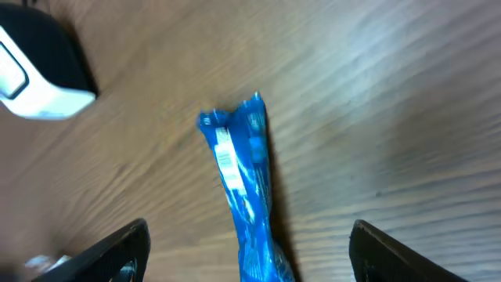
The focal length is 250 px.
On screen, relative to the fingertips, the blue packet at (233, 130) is higher.
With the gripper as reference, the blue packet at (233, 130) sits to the left.
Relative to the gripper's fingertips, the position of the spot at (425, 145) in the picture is higher.
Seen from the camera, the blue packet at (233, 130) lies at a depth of 8.1 inches.
